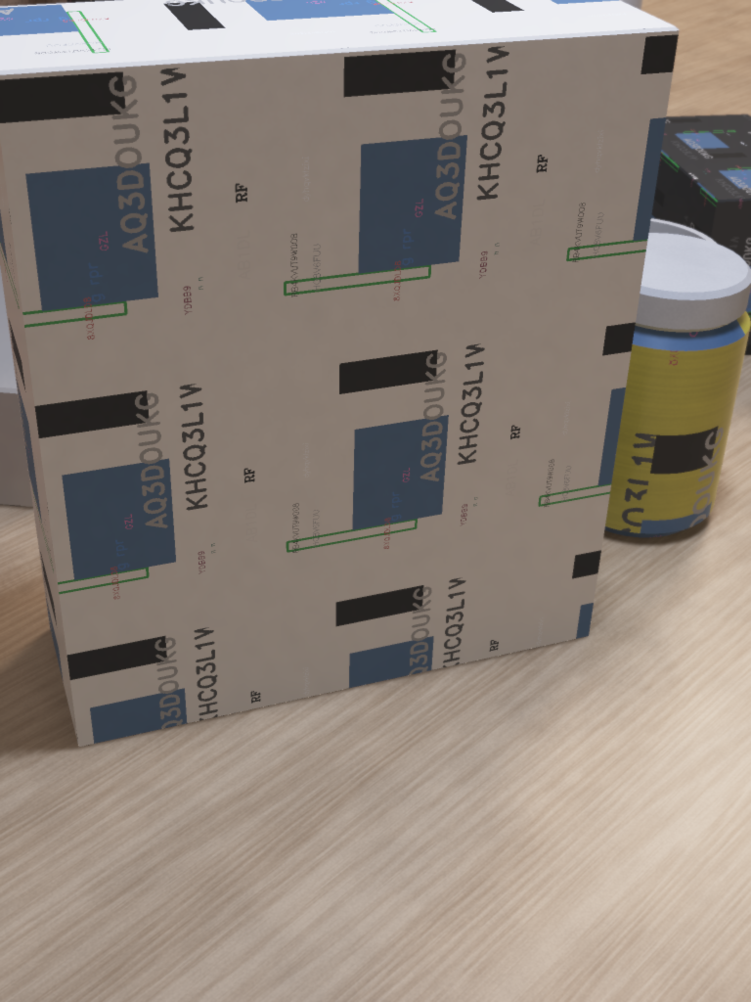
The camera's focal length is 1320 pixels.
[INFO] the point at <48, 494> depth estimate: 35 centimeters.
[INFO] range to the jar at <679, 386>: 46 centimeters.
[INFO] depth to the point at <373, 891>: 36 centimeters.
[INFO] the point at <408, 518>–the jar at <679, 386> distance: 13 centimeters.
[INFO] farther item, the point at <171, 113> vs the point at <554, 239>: The point at <554, 239>.
